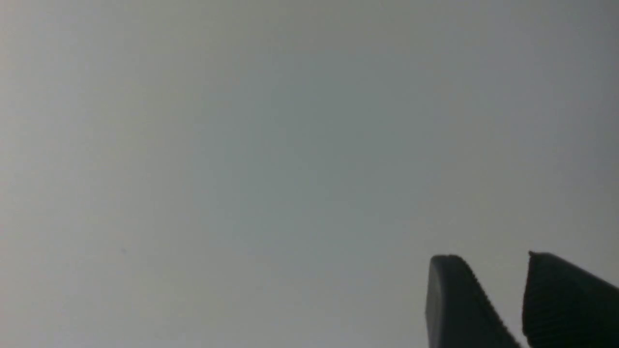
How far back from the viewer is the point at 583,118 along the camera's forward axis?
0.543 m

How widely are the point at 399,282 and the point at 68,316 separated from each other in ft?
1.450

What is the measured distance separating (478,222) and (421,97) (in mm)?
173

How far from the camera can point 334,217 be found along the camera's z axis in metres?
0.564

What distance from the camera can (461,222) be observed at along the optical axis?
557mm

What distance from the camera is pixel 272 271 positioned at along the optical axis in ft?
1.876

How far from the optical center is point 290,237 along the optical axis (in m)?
0.568

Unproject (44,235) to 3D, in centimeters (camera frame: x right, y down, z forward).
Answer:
(-36.3, 7.1, 58.4)

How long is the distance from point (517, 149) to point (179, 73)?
17.17 inches

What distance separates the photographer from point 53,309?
0.590m

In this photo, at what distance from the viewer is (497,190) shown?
1.813 feet

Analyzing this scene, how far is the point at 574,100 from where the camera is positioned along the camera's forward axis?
542mm

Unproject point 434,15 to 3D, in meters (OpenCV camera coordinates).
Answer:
(0.143, -0.205, 0.541)

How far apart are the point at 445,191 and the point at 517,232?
0.341 ft

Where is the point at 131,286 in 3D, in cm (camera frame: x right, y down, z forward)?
(-24.7, 13.8, 58.2)

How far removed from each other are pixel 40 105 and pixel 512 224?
62.4cm

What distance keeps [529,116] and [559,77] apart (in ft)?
0.193

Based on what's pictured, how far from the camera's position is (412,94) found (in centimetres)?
55.0
